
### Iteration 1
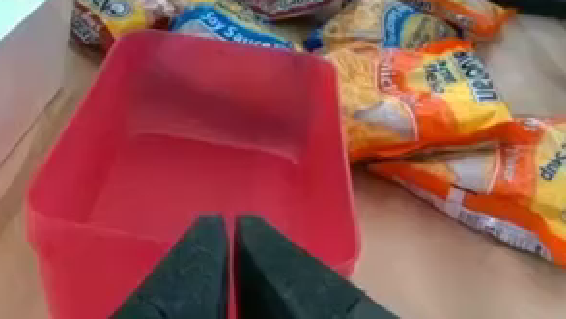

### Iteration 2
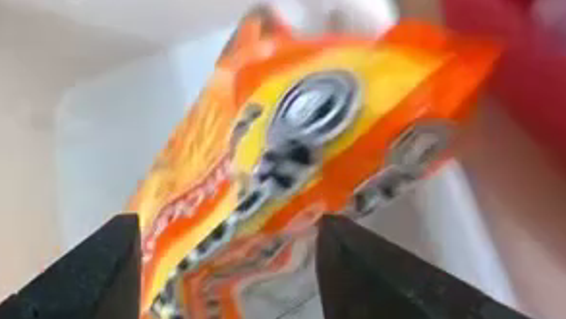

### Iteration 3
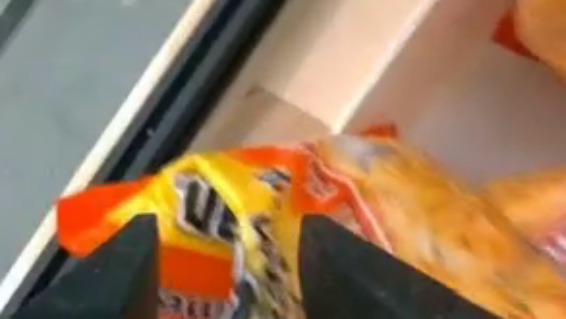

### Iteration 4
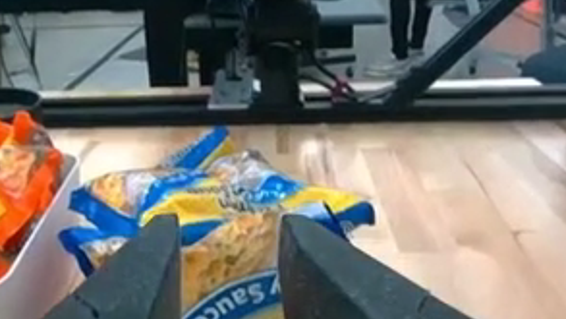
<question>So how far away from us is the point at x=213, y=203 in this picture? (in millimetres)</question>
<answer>328</answer>
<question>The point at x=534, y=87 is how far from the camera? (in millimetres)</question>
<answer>861</answer>
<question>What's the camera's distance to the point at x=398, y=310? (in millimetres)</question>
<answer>74</answer>
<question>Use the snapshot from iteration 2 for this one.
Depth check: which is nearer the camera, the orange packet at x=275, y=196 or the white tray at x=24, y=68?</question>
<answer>orange packet</answer>
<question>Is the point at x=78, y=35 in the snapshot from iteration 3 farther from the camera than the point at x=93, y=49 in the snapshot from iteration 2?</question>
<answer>Yes.</answer>
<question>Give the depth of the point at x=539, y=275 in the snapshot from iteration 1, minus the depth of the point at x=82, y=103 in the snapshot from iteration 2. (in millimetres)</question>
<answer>115</answer>
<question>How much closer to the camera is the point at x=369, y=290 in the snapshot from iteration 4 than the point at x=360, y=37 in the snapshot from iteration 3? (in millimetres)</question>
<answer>172</answer>
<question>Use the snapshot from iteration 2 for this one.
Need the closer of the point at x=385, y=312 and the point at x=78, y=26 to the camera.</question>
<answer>point at x=385, y=312</answer>
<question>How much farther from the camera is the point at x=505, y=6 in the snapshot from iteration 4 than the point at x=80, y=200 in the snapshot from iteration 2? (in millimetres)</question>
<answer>530</answer>
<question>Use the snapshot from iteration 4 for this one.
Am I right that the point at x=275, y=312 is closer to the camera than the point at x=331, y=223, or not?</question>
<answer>Yes.</answer>
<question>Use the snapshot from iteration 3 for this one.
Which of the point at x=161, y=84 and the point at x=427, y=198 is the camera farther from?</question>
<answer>point at x=161, y=84</answer>
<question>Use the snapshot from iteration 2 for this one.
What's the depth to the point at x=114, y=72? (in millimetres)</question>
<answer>243</answer>
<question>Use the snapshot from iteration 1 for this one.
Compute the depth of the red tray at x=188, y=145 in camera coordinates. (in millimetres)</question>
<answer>386</answer>
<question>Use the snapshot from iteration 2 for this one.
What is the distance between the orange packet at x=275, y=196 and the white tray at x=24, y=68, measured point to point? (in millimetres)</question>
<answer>126</answer>
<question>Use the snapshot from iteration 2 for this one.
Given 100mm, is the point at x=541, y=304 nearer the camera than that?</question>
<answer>No.</answer>
